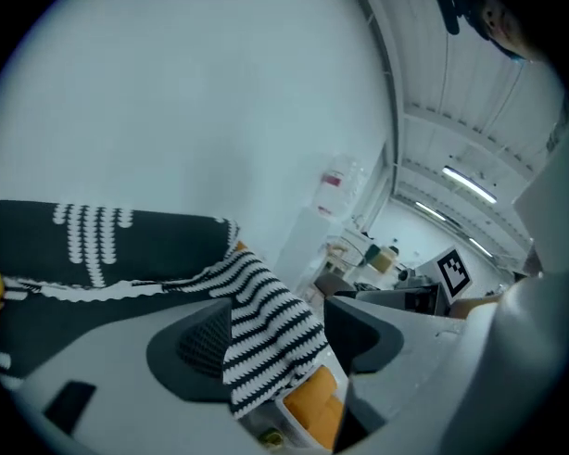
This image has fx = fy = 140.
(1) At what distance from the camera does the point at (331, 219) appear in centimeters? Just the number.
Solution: 102.0
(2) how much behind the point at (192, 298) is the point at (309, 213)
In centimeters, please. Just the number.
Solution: 60.4
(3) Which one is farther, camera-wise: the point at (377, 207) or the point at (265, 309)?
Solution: point at (377, 207)
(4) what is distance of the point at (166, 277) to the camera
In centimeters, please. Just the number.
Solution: 46.6
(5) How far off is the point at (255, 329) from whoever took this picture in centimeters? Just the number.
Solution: 49.0
